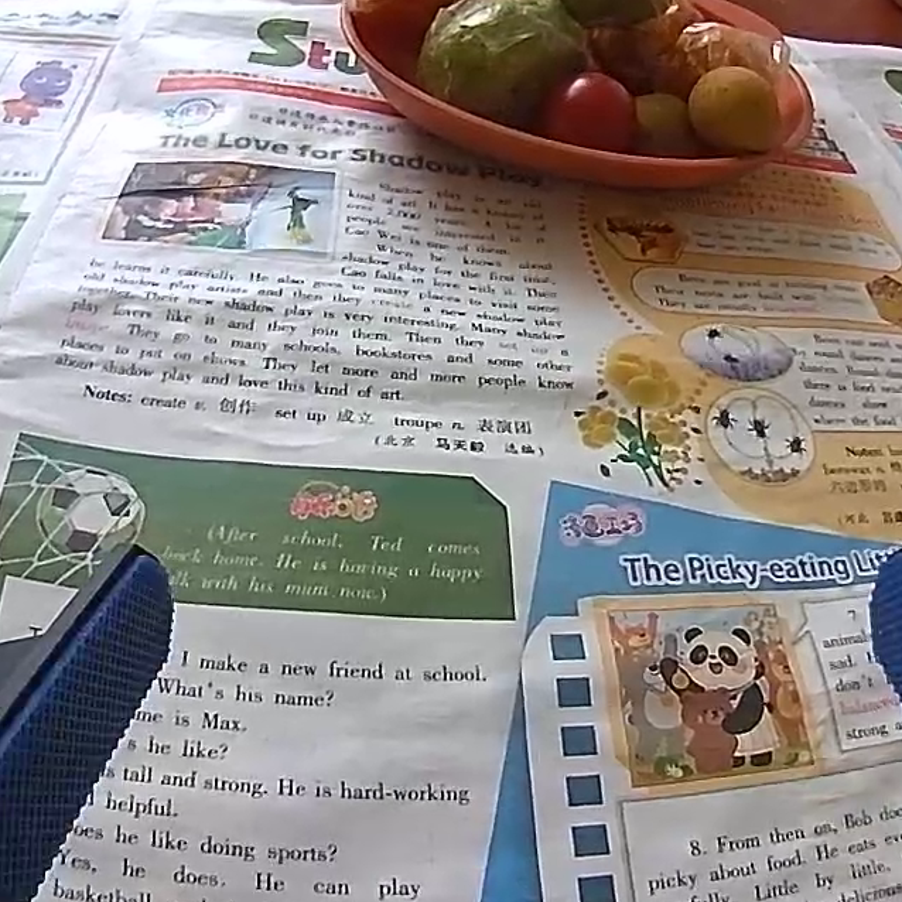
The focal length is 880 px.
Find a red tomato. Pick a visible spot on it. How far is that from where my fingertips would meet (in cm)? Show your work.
Where the fingertips would meet: at (515, 550), depth: about 13.1 cm
Red tomato: at (591, 109), depth: about 23.7 cm
Ahead = object depth - fingertip depth = 23.7 - 13.1 = 10.6 cm
Right of the fingertips: about 2.1 cm
Down from the fingertips: about -9.4 cm
Total distance = sqrt(ahead^2 + right^2 + down^2) = sqrt(10.6^2 + 2.1^2 + (-9.4)^2) = 14.3 cm
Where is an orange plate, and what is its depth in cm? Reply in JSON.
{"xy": [498, 142], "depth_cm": 23.3}
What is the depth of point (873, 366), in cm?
22.9
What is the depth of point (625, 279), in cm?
23.6
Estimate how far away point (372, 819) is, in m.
0.13
